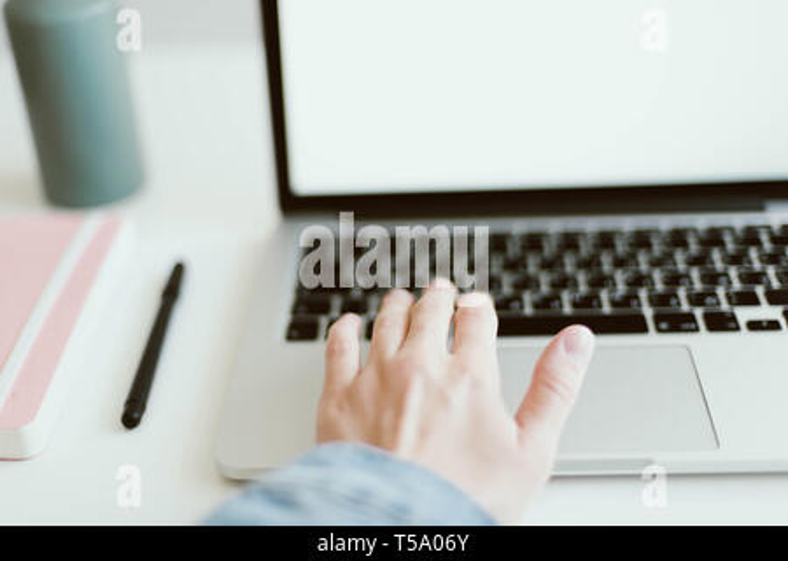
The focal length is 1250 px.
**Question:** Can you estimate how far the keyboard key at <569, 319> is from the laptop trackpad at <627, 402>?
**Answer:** 6.2 cm

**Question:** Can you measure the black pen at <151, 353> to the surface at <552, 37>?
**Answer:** 26.7 cm

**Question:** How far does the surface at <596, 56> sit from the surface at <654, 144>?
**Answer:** 6.1 cm

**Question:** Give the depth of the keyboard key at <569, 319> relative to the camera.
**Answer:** 63.2 cm

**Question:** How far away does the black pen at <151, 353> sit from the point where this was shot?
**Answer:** 64.1 cm

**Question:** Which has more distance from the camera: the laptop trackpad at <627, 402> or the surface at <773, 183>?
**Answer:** the surface at <773, 183>

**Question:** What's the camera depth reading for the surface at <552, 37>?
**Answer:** 66.3 cm

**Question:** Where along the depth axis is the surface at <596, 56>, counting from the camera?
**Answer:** 66.9 cm

